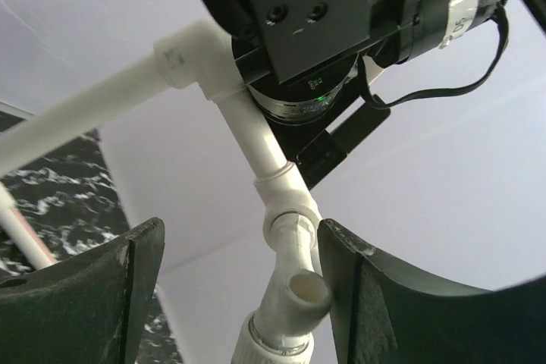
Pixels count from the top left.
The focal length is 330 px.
Measured only along the gripper's pointing direction, how far away from the fingertips is the pipe at column 40, row 134?
1) 8.9 cm 2) 17.6 cm
1)
hmm, the pipe at column 40, row 134... left of my hand or right?
1) right 2) left
2)
